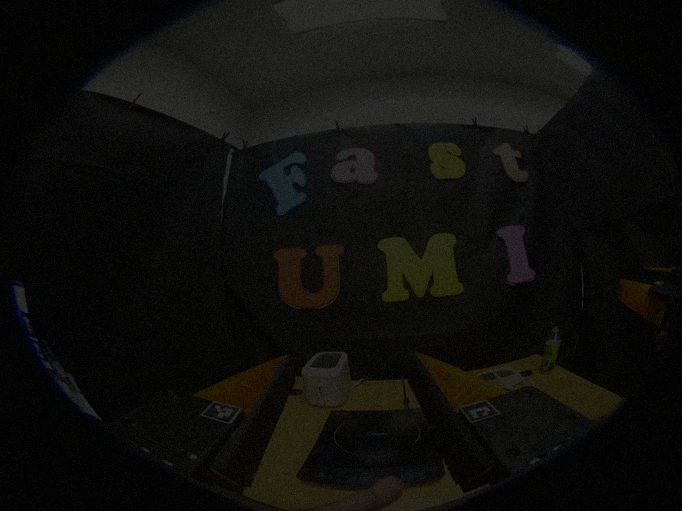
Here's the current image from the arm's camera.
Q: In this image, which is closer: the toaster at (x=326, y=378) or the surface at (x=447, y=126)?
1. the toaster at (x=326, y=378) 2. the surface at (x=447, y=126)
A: 1
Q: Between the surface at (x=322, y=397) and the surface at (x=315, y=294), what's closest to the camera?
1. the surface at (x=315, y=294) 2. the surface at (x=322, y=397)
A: 2
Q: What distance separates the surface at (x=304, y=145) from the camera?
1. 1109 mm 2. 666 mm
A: 1
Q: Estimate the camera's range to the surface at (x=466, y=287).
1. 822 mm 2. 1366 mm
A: 1
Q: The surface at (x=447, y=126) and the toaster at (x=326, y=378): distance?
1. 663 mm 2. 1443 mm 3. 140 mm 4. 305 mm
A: 2
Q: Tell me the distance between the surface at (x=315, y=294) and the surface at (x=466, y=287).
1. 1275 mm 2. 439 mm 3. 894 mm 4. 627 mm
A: 4
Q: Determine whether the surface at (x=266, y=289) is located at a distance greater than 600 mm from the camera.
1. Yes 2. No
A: 1
